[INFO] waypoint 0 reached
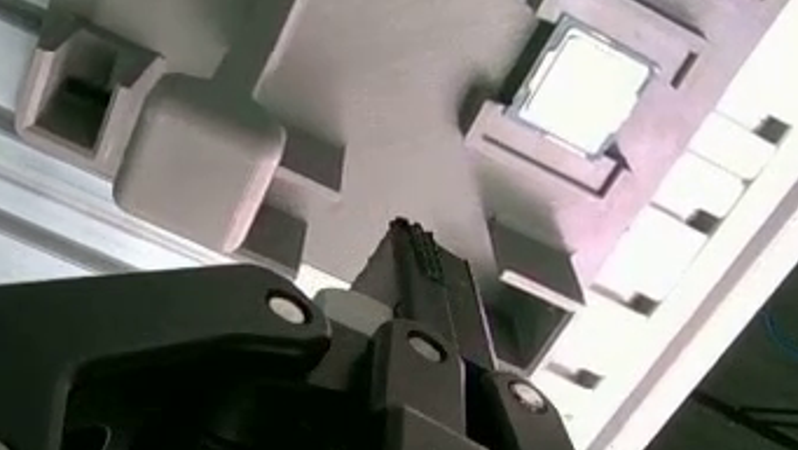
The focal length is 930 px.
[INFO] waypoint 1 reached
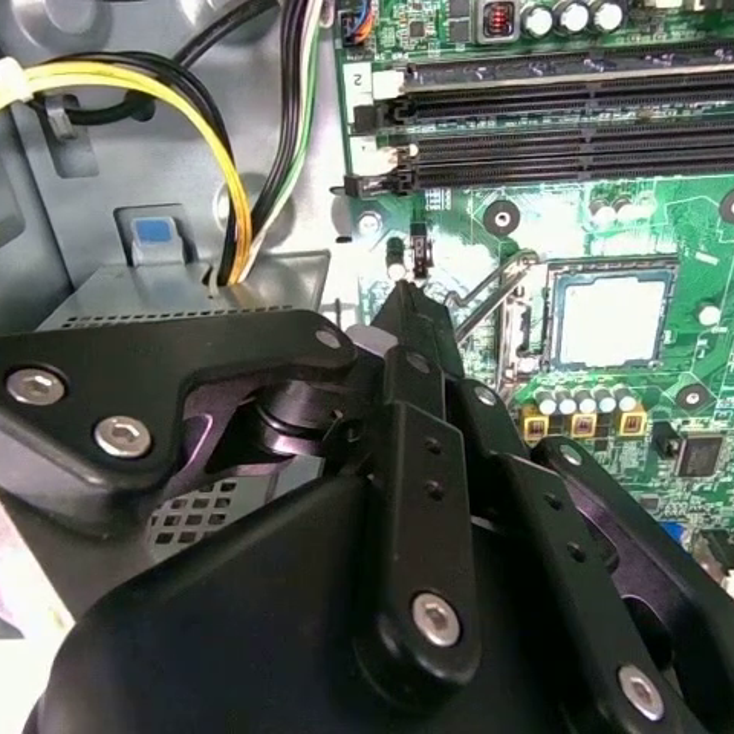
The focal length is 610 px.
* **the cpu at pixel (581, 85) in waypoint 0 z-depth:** 30.3 cm
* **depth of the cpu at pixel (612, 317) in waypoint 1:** 20.9 cm
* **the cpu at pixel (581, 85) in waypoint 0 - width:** 3.4 cm
